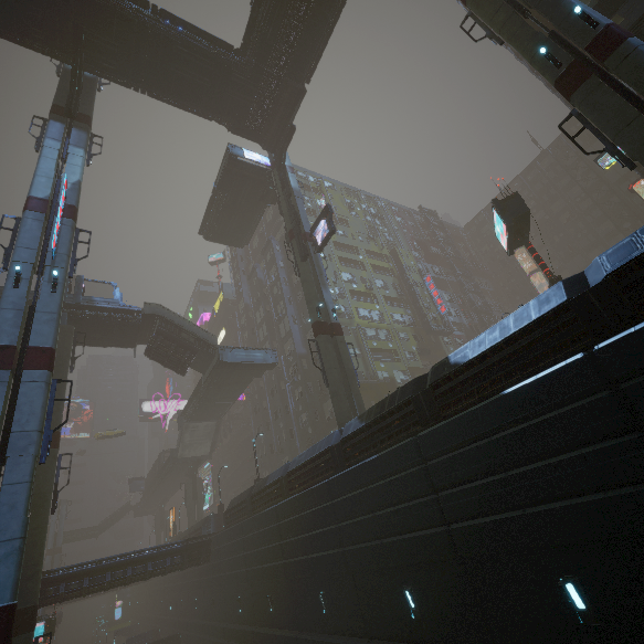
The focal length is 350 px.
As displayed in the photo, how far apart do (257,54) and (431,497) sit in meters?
31.3

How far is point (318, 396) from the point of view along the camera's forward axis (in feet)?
126

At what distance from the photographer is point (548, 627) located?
8.23 meters

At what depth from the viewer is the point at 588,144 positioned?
198ft

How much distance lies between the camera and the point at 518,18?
15.2 meters

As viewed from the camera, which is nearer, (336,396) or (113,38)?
(336,396)

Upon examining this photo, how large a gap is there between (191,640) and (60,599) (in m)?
14.2

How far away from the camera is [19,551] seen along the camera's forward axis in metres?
11.4

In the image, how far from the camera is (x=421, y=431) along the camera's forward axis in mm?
12332

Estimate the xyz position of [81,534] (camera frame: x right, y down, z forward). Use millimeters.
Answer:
(-45500, 40207, 66324)

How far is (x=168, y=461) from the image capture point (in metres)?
50.2

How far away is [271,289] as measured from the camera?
4822cm

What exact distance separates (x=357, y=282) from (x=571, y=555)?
42.4 m

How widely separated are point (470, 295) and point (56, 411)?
61309 millimetres

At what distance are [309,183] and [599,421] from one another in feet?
181

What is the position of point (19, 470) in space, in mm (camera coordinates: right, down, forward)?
(-10685, 5248, 12478)

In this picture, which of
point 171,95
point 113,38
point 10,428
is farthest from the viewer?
point 171,95

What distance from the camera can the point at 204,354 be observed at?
33529 mm

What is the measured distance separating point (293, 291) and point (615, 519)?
40736 mm

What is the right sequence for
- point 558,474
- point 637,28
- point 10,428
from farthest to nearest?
point 637,28 > point 10,428 > point 558,474

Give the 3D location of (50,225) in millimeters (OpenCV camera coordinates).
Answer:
(-14275, -5026, 18912)

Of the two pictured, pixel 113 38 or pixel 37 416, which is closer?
pixel 37 416

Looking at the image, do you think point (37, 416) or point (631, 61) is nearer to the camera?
point (631, 61)
